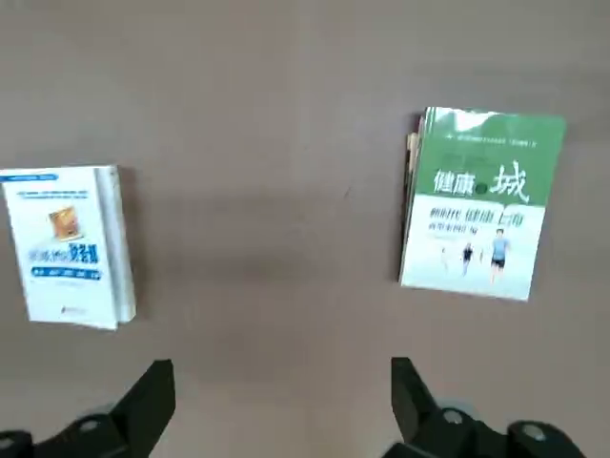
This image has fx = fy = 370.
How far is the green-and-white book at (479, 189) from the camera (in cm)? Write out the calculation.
Actual size ~ 24.4 cm
Opposite edges: (467, 294), (489, 110)
Size in the image = sqrt((489 - 467)**2 + (294 - 110)**2) = 185 px
Depth = focal length * actual size / size in the image = 370 * 24.4 / 185 = 48.8 cm
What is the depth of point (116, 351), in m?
0.605
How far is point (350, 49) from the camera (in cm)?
49.4
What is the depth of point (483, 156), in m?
0.469
